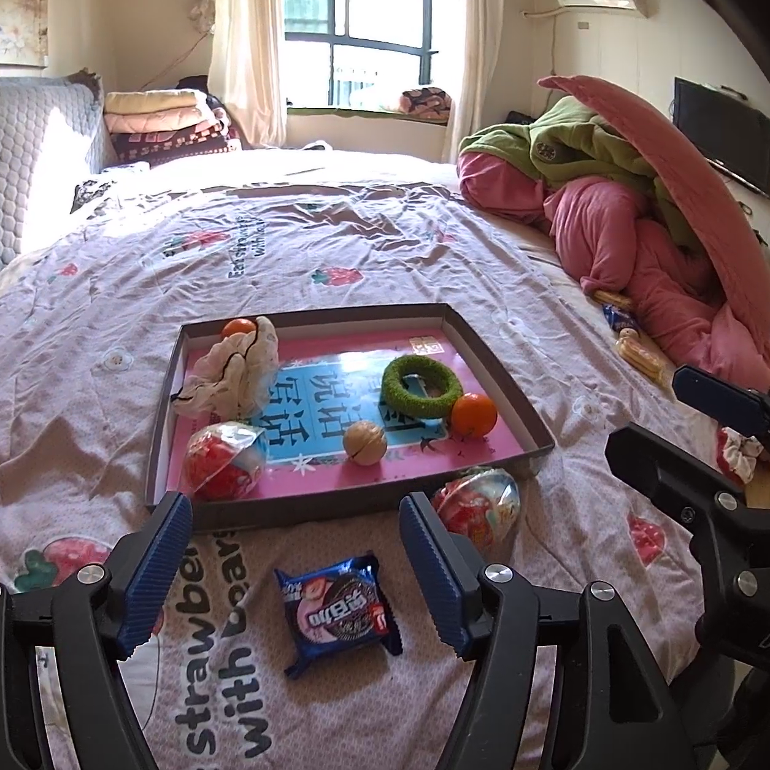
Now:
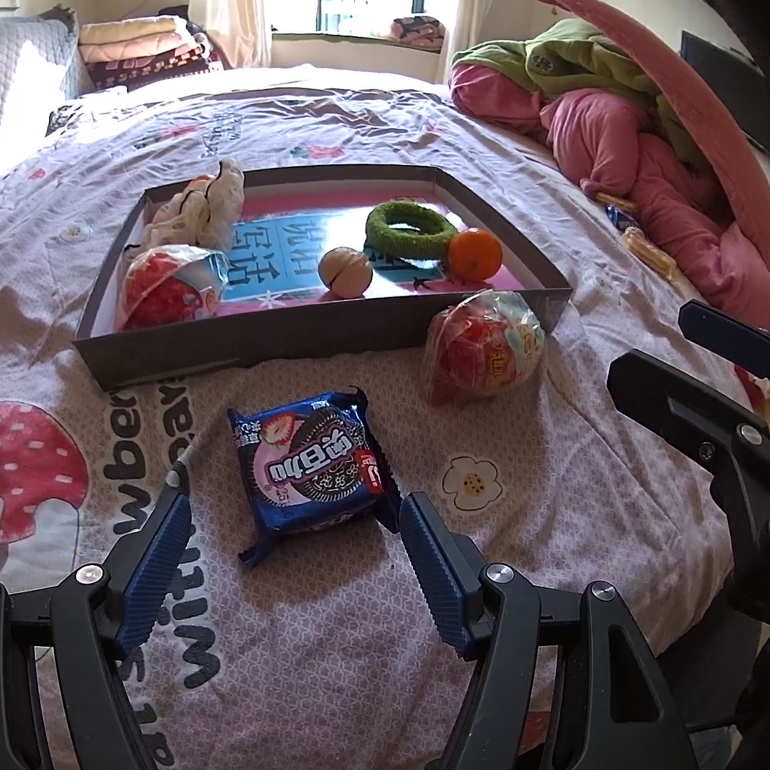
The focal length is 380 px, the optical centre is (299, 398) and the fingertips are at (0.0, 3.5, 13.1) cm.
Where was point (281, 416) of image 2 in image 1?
[316, 579]
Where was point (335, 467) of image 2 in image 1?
[355, 616]
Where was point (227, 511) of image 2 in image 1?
[274, 639]
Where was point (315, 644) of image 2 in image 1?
[338, 728]
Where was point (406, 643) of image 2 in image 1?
[399, 727]
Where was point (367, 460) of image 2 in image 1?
[377, 611]
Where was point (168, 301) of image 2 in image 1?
[225, 483]
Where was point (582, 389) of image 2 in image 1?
[554, 530]
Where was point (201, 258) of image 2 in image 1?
[251, 444]
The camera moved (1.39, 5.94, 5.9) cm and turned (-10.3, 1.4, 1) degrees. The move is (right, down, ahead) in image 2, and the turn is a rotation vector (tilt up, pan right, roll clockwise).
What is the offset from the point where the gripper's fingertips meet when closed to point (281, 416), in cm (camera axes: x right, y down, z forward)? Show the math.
In image 1: (316, 579)
Lens distortion: too large to triangulate
Depth ≈ 15.9 cm
Right of the camera = (x - centre x) * depth / focal length = (281 - 299) * 15.9 / 380 = -0.8 cm
Down from the camera = (y - centre y) * depth / focal length = (416 - 398) * 15.9 / 380 = 0.8 cm
Offset = (right, down, depth) - fingertips = (-0.8, 0.8, 15.9) - (0.0, 3.5, 13.1) = (-0.8, -2.7, 2.8) cm
If I closed now, would that point be between the fingertips? no
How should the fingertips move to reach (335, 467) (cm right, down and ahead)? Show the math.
In image 1: (355, 616)
Lens distortion: too large to triangulate
Depth ≈ 14.7 cm
Right of the camera = (x - centre x) * depth / focal length = (335 - 299) * 14.7 / 380 = 1.4 cm
Down from the camera = (y - centre y) * depth / focal length = (467 - 398) * 14.7 / 380 = 2.7 cm
Offset = (right, down, depth) - fingertips = (1.4, 2.7, 14.7) - (0.0, 3.5, 13.1) = (1.4, -0.8, 1.6) cm
If I closed now, would that point be between the fingertips? no
